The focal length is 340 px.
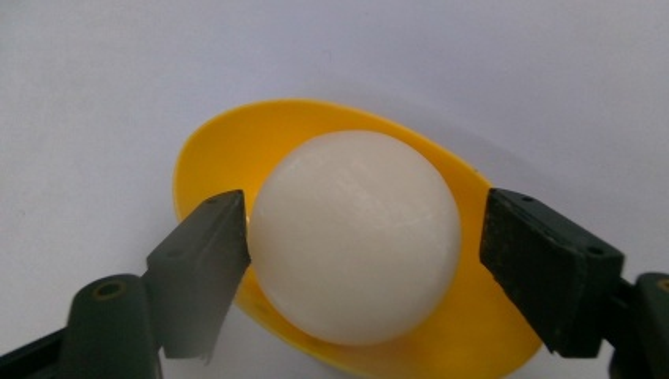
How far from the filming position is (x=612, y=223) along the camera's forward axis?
146mm

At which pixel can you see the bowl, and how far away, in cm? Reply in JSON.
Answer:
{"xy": [229, 149], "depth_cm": 13.3}

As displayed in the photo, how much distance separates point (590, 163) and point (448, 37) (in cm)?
9.3

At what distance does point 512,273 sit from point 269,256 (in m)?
0.058

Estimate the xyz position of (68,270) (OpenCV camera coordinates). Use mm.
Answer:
(-146, 45, 188)

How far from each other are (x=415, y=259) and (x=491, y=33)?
0.505 feet

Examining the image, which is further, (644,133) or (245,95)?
(245,95)

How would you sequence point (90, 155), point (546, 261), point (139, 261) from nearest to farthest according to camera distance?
point (546, 261) → point (139, 261) → point (90, 155)

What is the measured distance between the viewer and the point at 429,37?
0.185 metres

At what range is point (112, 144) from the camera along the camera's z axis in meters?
0.204

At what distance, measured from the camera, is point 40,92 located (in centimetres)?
22.6

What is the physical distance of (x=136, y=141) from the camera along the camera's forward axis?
0.202 m

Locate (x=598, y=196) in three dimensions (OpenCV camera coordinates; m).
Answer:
(0.117, 0.003, 0.150)

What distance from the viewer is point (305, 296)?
8.1 cm

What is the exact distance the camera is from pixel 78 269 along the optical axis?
0.187m

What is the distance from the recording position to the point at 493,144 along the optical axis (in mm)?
164

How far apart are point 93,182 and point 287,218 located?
175mm

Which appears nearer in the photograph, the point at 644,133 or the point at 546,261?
the point at 546,261

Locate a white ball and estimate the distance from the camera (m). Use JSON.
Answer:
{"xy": [355, 237], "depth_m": 0.079}
